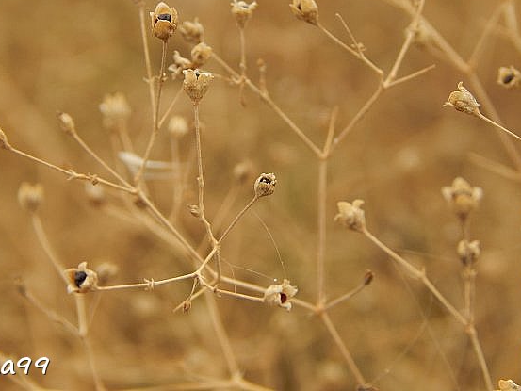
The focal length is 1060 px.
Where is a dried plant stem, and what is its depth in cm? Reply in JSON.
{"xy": [322, 230], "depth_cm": 13.3}
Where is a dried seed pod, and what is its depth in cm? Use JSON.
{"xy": [463, 197], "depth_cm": 13.0}
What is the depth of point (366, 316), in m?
0.169
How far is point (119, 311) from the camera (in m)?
0.184
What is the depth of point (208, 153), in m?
0.195
